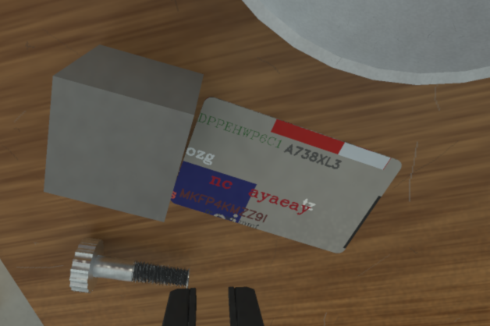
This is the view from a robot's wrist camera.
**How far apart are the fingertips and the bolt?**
70 mm

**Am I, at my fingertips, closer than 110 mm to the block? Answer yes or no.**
yes

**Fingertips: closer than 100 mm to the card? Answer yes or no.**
yes

